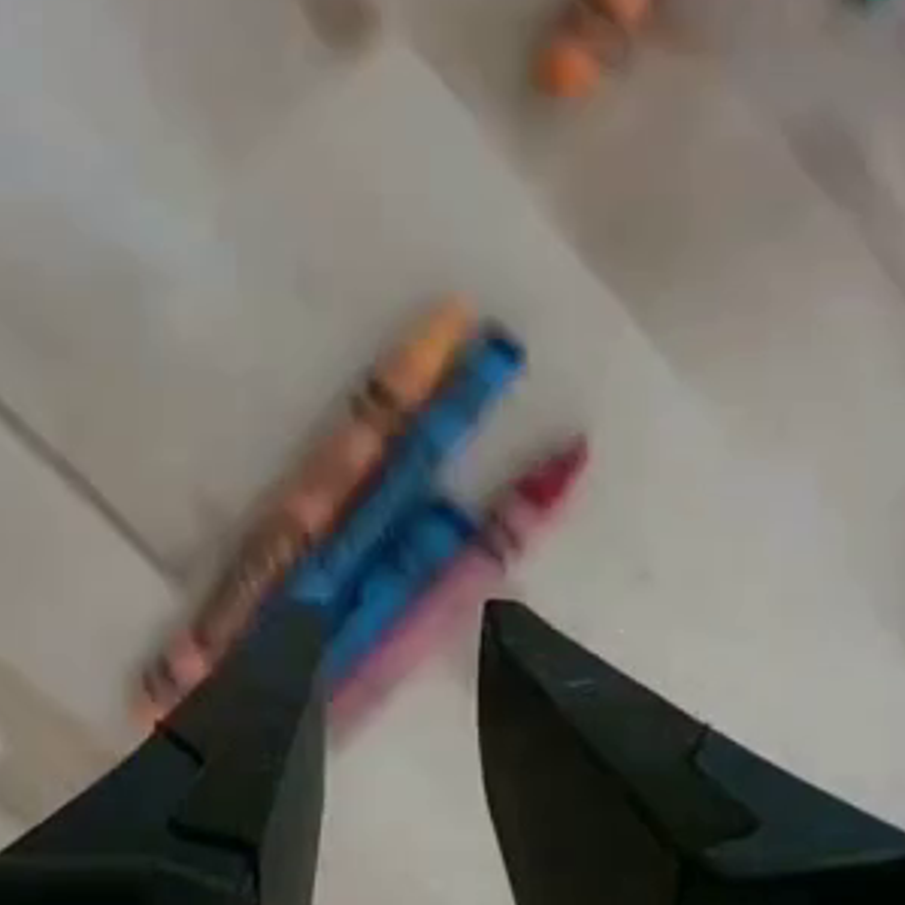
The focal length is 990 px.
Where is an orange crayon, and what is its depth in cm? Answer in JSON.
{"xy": [337, 467], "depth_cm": 16.4}
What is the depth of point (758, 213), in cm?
15.8
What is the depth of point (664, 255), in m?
0.16
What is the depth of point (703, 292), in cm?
16.1
